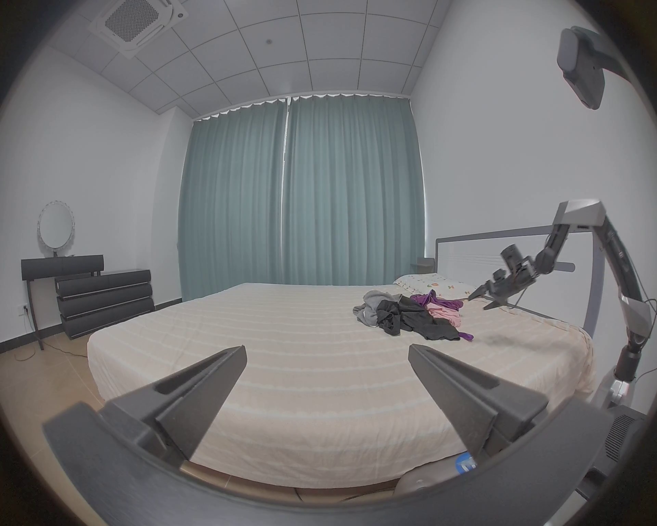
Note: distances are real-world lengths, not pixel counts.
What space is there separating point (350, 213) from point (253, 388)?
1875 millimetres

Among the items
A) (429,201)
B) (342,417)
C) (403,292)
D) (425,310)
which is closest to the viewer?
(342,417)

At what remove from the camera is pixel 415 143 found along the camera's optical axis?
6.072 feet

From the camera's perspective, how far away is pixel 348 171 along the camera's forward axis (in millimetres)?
1925

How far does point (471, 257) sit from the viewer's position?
43.57 inches

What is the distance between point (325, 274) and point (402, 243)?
0.969 meters

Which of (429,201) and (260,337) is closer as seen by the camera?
(260,337)

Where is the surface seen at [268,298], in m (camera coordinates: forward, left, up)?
(1.165, 0.409, -0.242)

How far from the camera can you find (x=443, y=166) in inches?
55.49

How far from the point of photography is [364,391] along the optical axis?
0.348 m

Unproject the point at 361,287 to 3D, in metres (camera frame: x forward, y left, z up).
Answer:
(1.617, -0.307, -0.226)

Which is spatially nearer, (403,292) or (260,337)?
(260,337)

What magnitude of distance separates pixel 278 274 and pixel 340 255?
0.756 m

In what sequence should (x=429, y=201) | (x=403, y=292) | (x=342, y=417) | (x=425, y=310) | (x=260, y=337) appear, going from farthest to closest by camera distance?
(x=429, y=201) > (x=403, y=292) > (x=425, y=310) > (x=260, y=337) > (x=342, y=417)

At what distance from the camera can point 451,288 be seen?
3.366ft

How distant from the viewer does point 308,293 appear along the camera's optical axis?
4.383 ft

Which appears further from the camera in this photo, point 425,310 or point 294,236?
point 294,236

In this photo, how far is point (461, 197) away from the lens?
1.217 m

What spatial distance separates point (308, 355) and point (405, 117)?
2.800 metres

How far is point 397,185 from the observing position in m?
1.915

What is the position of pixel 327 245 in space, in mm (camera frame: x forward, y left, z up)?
(1994, 8, 199)

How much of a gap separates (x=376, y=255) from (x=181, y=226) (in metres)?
2.697

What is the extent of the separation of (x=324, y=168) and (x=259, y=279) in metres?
1.536
